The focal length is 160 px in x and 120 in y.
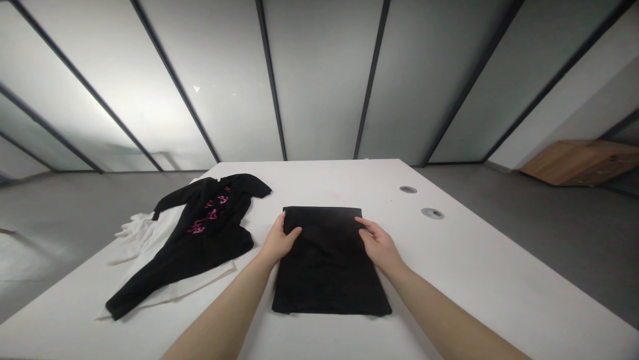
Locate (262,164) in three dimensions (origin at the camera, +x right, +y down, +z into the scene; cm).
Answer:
(-36.3, -12.9, 97.0)

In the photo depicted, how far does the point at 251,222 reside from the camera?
1.786 ft

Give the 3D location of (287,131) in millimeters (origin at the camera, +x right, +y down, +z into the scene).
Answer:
(-438, -857, 2088)

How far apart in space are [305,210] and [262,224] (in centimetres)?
19.0

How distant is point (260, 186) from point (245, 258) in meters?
0.403

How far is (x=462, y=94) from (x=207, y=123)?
300.1cm

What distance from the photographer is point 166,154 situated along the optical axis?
2.372m

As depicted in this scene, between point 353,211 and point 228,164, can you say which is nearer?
point 353,211

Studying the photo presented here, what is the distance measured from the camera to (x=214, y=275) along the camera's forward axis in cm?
36.8

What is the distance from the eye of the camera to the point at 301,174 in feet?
2.822

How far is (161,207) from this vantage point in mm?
545

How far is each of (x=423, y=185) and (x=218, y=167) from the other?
114.3 centimetres

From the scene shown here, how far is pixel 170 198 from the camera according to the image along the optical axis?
0.574 m

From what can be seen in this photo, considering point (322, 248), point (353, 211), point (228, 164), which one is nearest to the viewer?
point (322, 248)

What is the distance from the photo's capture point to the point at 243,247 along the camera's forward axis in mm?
442

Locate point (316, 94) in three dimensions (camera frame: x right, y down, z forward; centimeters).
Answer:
(-3.9, -125.1, 174.4)

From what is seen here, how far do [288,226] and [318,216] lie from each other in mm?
96

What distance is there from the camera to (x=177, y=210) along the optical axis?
528mm

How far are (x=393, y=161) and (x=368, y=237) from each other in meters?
0.785

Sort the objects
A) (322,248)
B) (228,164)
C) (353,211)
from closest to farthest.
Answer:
(322,248) → (353,211) → (228,164)

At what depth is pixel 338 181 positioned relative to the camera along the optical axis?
0.808m
